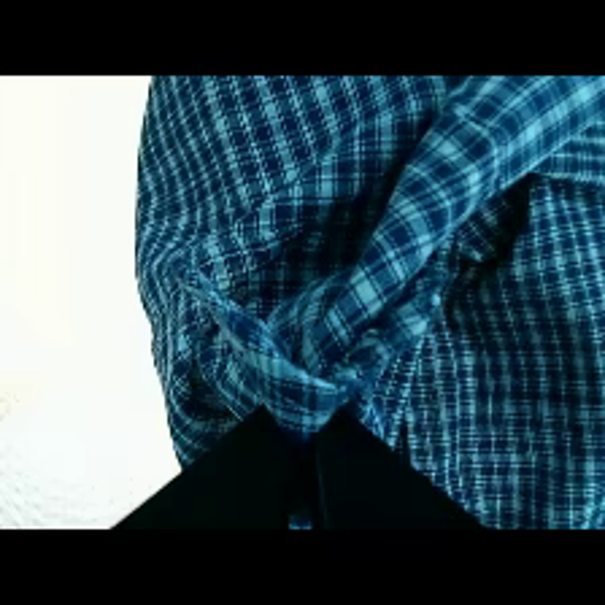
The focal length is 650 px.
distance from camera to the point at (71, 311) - 325 mm
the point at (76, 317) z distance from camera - 325 mm
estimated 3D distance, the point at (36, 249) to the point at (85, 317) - 40 mm
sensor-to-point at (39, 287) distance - 321 mm
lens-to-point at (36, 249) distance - 318 mm
